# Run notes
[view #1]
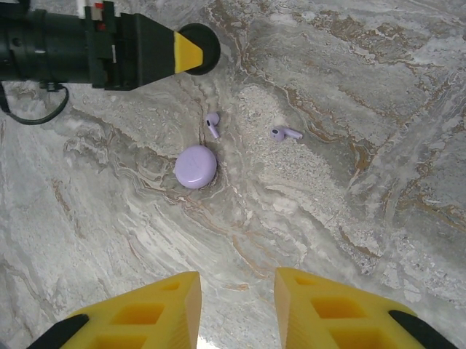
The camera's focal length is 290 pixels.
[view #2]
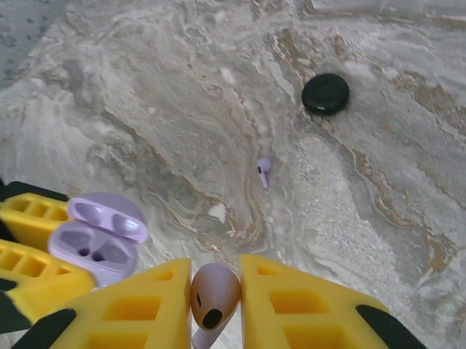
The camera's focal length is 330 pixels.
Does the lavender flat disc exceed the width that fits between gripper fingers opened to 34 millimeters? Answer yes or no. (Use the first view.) yes
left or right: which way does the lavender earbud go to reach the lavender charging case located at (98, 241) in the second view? left
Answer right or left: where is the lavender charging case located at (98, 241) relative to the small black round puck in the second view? left
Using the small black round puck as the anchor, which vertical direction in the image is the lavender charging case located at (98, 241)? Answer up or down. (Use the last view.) down
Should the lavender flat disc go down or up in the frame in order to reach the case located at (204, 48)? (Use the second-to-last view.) up
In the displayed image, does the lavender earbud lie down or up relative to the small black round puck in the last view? down
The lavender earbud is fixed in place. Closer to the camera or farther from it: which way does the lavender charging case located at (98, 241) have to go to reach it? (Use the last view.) farther
